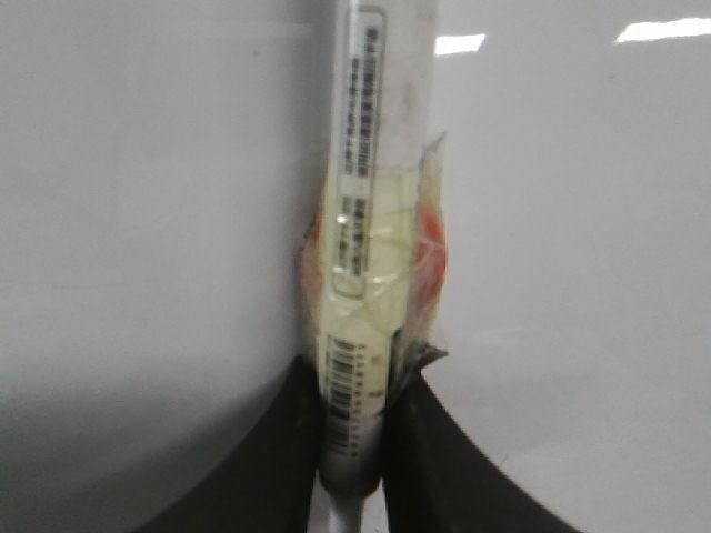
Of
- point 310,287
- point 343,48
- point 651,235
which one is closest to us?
point 343,48

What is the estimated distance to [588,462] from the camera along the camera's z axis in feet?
0.462

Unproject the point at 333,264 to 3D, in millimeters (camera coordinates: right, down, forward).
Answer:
(-4, 3, 88)

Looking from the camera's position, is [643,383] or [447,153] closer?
[447,153]

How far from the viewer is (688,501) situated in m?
0.152

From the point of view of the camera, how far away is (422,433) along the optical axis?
84 millimetres

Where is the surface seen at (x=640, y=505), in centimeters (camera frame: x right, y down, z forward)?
(7.7, 7.1, 14.9)

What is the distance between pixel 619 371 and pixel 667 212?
0.040m

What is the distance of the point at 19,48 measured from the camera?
0.089m

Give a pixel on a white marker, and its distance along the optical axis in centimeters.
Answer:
[361, 222], 8.4 centimeters

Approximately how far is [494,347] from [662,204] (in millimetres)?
48

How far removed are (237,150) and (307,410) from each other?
0.047m

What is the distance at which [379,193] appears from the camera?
8.2cm

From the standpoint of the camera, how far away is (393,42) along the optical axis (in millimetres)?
74

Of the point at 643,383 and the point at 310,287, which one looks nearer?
the point at 310,287

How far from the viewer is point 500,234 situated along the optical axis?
11.6 cm

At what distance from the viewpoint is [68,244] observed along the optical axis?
0.101m

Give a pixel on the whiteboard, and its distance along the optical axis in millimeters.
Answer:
(146, 167), 99 millimeters
